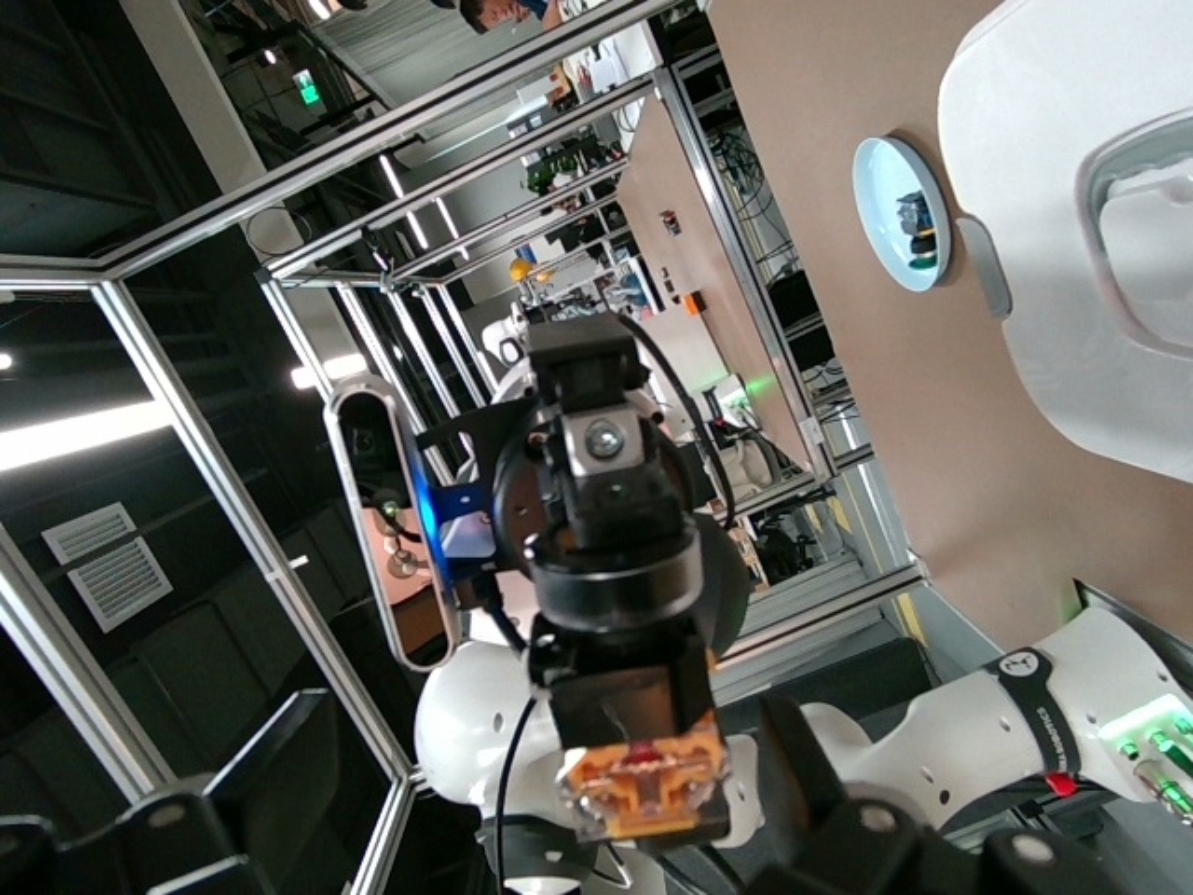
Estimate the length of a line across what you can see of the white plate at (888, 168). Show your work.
True size ≈ 17.5 cm
Opposite edges: (873, 138), (931, 284)
Apparent size = √((931 - 873)² + (284 - 138)²) = 157 px
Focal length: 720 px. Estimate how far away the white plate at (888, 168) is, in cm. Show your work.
Depth = focal length · true size / apparent size = 720 · 17.5 / 157 = 80.3 cm
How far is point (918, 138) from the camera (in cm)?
73.2
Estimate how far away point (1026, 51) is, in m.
0.30
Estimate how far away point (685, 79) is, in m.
1.86
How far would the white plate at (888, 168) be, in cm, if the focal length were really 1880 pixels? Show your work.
Depth = focal length · true size / apparent size = 1880 · 17.5 / 157 = 209.6 cm
